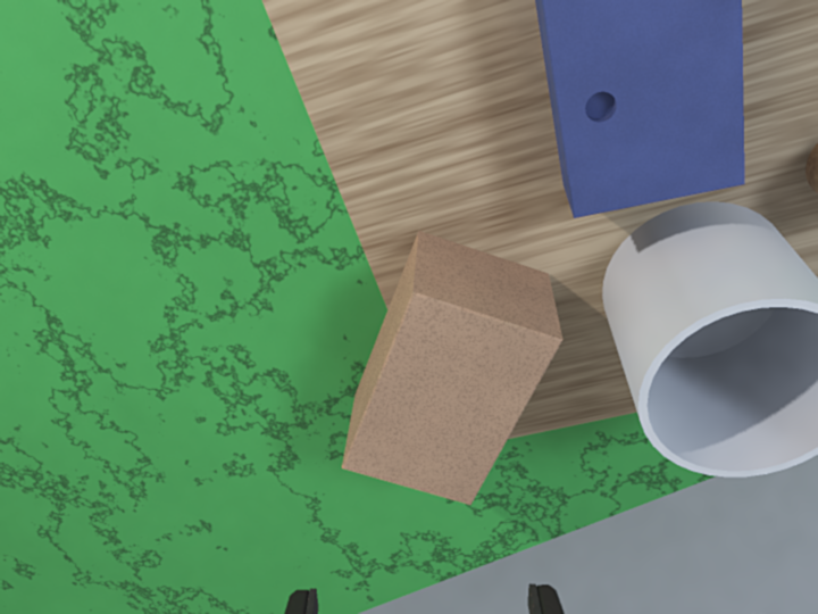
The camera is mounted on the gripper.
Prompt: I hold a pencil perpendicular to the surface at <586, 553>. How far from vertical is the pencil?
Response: 90 deg

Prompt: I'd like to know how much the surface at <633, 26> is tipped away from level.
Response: 0 deg

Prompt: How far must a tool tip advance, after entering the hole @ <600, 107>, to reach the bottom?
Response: 4 mm

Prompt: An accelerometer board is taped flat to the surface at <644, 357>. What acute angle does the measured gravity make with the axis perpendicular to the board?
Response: 90 deg

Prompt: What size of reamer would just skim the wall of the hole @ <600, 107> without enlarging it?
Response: 10 mm

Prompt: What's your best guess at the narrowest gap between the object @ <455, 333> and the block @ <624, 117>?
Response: 39 mm

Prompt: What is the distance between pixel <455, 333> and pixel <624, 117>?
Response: 96 mm

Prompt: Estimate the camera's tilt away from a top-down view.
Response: 32 deg

